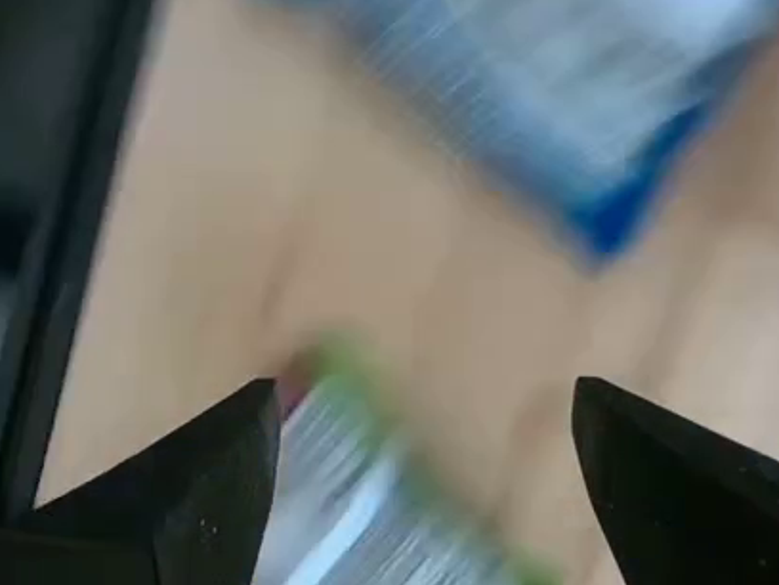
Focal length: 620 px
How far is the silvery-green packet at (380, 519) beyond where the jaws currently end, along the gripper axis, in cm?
~7.1 cm
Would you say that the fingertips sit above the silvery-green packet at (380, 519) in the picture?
yes
